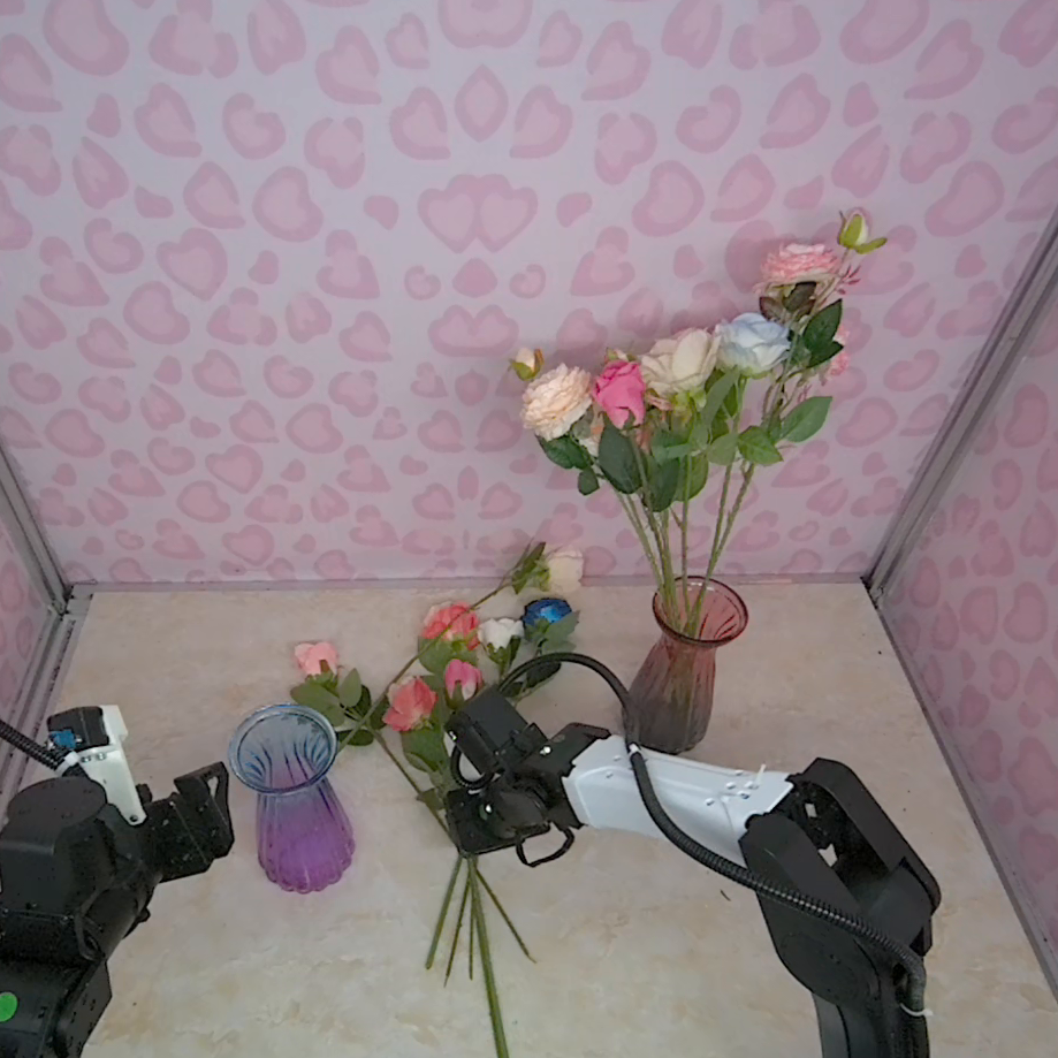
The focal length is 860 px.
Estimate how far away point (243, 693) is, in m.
1.121
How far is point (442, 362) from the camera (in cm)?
101.5
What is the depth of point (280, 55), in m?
0.787
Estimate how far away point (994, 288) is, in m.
0.940
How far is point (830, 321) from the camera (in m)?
0.813
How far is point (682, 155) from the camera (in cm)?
85.0
